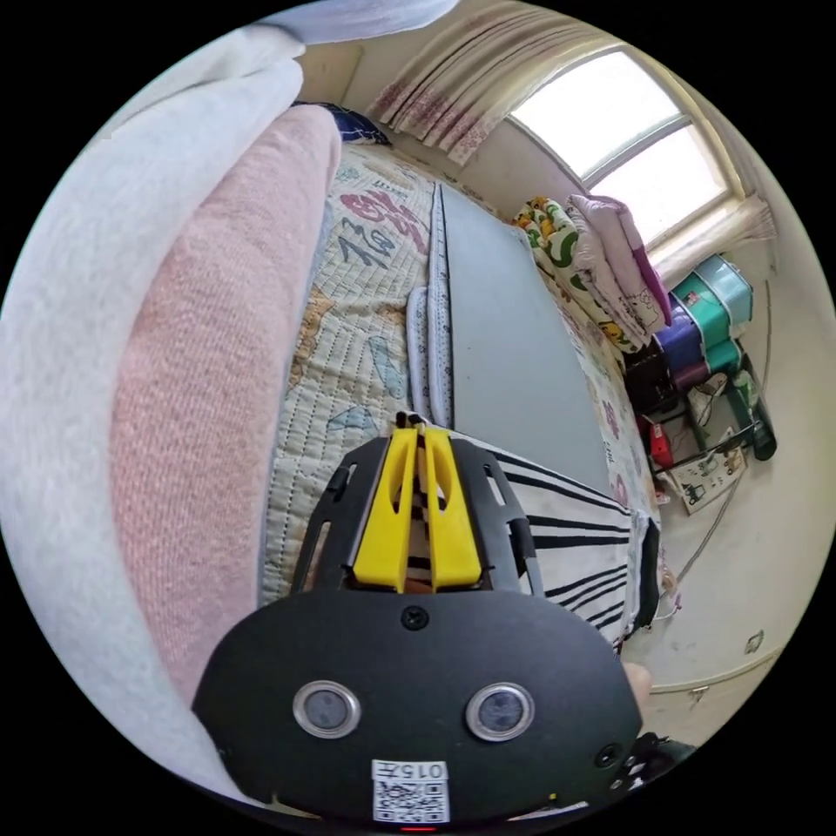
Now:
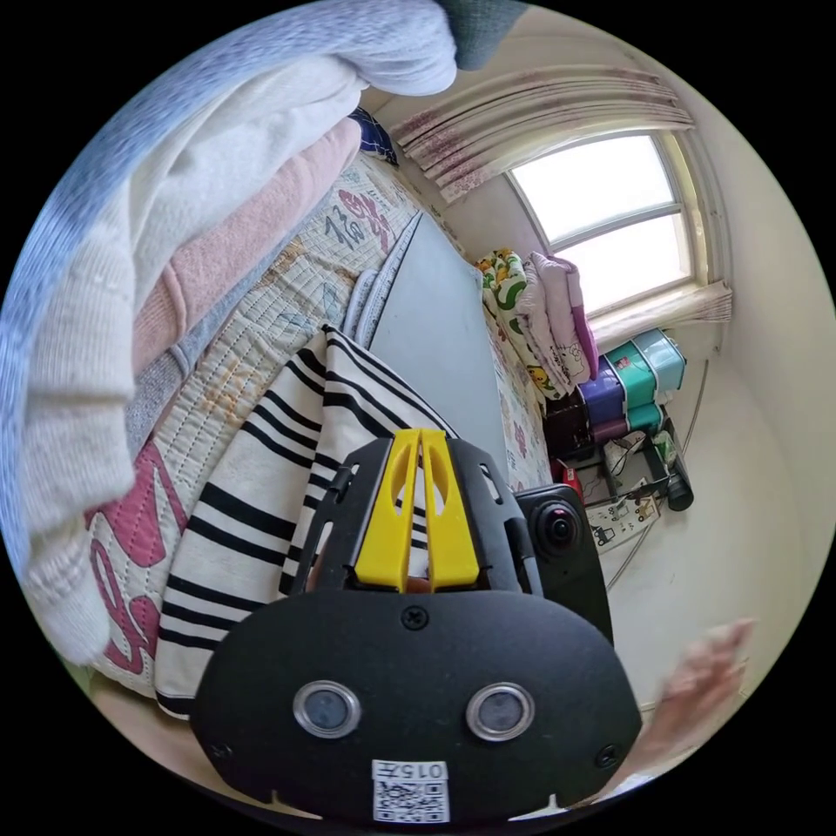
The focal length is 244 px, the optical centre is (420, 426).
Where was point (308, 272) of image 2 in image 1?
[343, 333]
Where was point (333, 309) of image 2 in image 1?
[391, 375]
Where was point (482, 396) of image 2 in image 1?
[573, 396]
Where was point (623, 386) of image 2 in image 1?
[698, 325]
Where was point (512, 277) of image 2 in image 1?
[560, 229]
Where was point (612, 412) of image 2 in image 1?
[691, 355]
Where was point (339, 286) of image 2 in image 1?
[387, 332]
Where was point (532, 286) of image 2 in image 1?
[585, 235]
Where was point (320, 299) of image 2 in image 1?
[371, 368]
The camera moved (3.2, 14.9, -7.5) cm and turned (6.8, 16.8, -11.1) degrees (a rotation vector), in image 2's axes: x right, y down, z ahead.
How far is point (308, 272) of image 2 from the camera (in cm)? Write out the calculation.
Same point in image 1: (343, 333)
Lens distortion: too large to triangulate
Depth by eye ≈ 33.4 cm
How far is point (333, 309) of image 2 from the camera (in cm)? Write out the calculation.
Same point in image 1: (391, 375)
Lens distortion: too large to triangulate
Depth by eye ≈ 36.1 cm
